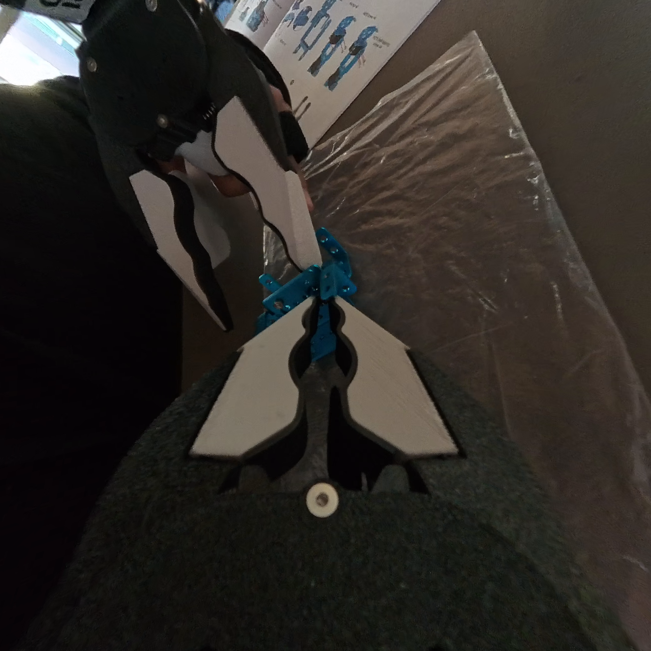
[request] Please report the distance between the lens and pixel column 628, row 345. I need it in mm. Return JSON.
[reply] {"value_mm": 94}
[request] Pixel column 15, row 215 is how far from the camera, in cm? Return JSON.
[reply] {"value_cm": 21.0}
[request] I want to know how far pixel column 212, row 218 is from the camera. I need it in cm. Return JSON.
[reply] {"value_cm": 30.0}
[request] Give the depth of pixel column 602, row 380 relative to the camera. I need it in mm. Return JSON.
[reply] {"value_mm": 95}
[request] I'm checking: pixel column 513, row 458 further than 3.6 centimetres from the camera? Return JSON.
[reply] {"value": true}
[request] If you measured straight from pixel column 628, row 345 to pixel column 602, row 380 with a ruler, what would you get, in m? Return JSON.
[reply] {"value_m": 0.014}
